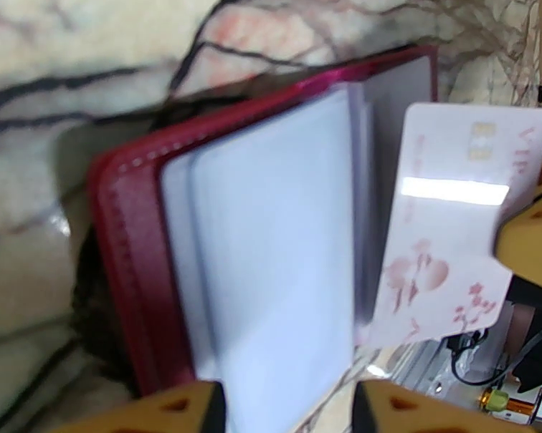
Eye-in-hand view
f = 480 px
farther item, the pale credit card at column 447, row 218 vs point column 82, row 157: The pale credit card at column 447, row 218.
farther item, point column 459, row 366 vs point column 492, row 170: Point column 459, row 366.
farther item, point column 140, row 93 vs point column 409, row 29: Point column 409, row 29.
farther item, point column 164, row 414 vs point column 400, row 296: Point column 400, row 296.
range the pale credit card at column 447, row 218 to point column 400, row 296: 0.030 m.
